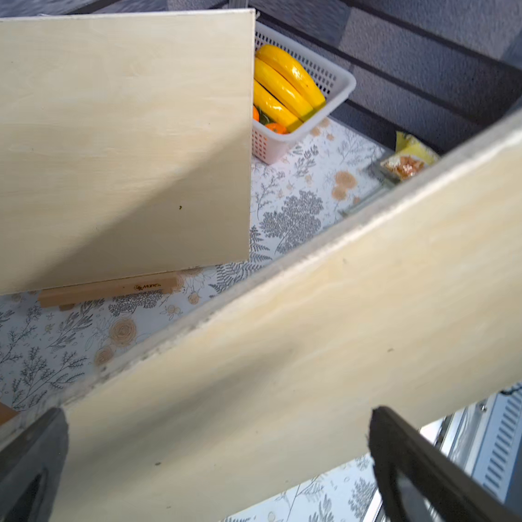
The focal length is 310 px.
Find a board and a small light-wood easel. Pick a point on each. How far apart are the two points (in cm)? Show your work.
Board: pixel (343, 327), depth ≈ 13.5 cm
Small light-wood easel: pixel (113, 289), depth ≈ 44.2 cm
Gap across the image ≈ 20.2 cm
Depth gap = 44.2 − 13.5 = 30.7 cm
Straight-line distance = √(gap across the image² + depth gap²) = √(20.2² + 30.7²) = 36.7 cm
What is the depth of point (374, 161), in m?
0.676
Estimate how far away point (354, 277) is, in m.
0.114
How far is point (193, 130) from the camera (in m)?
0.368
